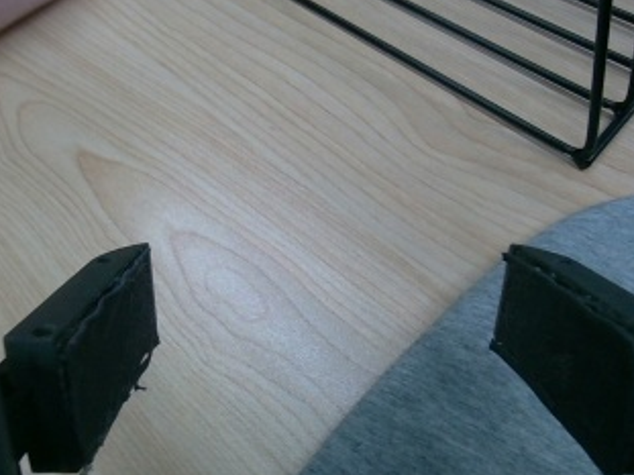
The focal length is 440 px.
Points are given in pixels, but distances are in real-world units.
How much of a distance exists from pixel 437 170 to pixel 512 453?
0.320 ft

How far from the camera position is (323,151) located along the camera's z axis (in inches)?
6.85

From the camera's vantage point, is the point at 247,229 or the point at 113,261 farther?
the point at 247,229

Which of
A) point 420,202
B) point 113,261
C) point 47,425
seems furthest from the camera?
point 420,202

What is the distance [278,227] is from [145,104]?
0.08 m

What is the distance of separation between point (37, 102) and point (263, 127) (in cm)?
10.0

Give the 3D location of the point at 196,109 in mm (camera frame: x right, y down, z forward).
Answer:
(-51, -54, 184)

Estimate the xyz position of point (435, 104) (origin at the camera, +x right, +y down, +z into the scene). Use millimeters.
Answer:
(49, -55, 189)

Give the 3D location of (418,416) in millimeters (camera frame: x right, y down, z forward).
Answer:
(27, 47, 118)

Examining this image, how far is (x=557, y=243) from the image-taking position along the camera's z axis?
146 millimetres

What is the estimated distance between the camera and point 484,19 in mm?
218

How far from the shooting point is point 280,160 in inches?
6.75

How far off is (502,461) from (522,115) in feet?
0.44

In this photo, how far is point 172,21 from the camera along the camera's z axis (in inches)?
8.40

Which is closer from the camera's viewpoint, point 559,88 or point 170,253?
point 170,253

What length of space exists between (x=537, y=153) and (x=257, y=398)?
0.453 feet

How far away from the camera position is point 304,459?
120 mm

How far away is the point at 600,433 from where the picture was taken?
6.6cm

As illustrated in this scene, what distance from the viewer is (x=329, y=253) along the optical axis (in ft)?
0.50

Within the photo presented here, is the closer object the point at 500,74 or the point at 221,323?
the point at 221,323

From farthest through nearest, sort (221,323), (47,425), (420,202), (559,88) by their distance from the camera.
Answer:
(559,88) > (420,202) > (221,323) > (47,425)

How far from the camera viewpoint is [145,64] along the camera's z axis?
197mm

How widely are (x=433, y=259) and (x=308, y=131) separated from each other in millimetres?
71
